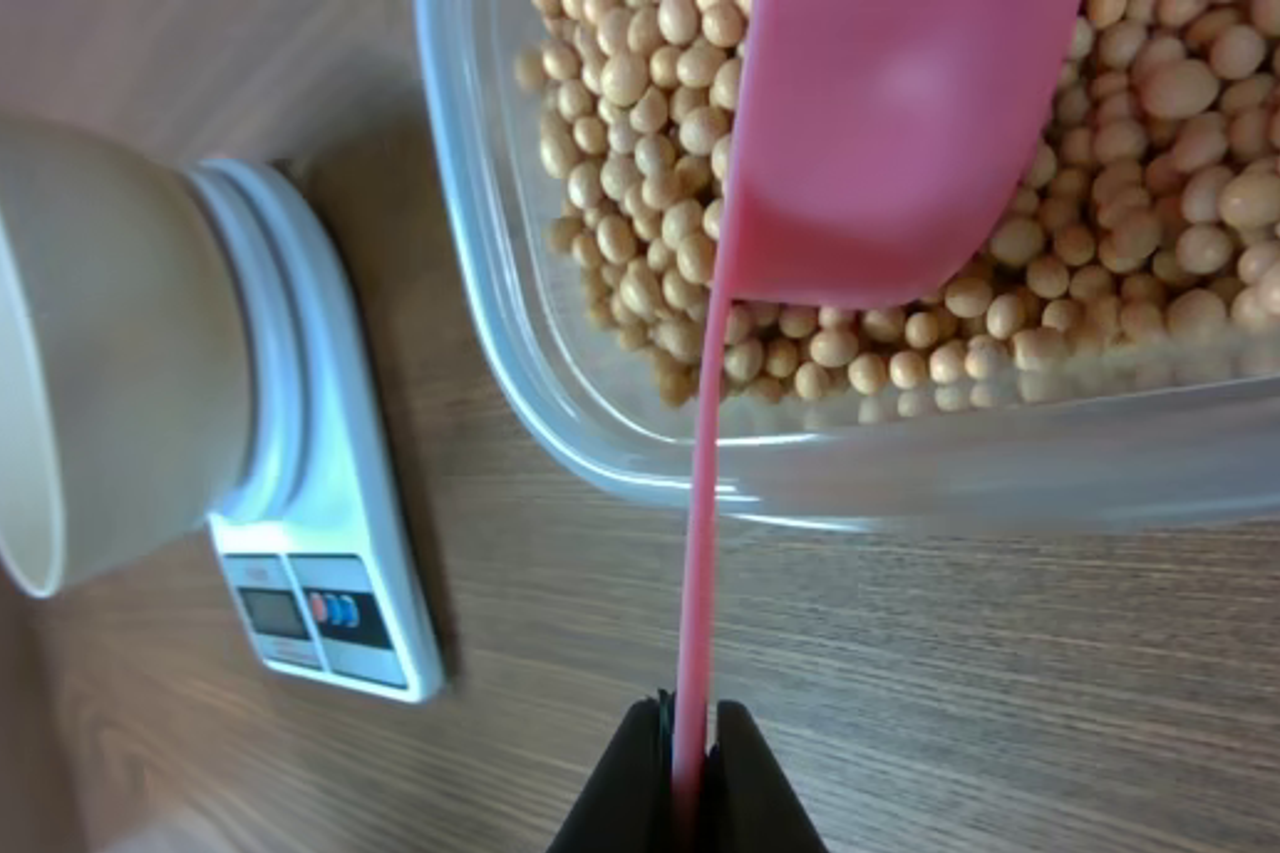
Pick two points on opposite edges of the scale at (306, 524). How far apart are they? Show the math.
Real span ≈ 21.2 cm
Opposite edges: (219, 161), (348, 688)
Apparent span = √((348 - 219)² + (688 - 161)²) = 543 px
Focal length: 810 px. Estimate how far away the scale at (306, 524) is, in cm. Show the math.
Distance from the camera = focal length × real span / apparent span = 810 × 21.2 / 543 = 31.6 cm
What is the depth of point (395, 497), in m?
0.295
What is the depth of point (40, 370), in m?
0.212
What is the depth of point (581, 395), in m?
0.128
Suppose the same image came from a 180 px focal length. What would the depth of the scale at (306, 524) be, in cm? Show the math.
Distance from the camera = focal length × real span / apparent span = 180 × 21.2 / 543 = 7.0 cm
